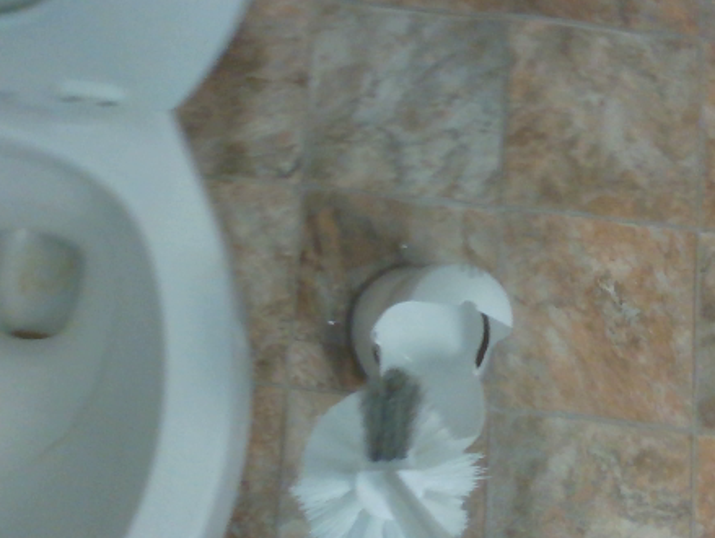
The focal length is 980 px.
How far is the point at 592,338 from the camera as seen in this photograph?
3.220ft

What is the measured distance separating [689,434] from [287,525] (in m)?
0.40

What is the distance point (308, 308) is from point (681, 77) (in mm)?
445

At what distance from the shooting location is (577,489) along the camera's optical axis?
0.97 meters

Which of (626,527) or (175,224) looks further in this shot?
(626,527)

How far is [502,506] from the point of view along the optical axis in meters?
0.95

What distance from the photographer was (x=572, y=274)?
996mm

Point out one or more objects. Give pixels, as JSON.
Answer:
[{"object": "holder", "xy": [429, 341]}]

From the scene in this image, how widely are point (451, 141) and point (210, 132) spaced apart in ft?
0.79

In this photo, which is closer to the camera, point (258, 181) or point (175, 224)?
point (175, 224)

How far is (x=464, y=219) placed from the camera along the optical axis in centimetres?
98.5

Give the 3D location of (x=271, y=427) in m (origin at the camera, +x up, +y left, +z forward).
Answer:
(-0.152, 0.083, 0.946)

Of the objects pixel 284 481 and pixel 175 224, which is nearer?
pixel 175 224

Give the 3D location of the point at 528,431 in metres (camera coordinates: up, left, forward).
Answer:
(-0.156, -0.163, 0.965)

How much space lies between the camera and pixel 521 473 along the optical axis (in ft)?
3.15

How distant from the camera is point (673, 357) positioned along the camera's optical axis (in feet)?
3.25

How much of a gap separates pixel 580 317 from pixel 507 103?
0.733 feet

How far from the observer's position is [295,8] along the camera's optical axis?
99.6 cm
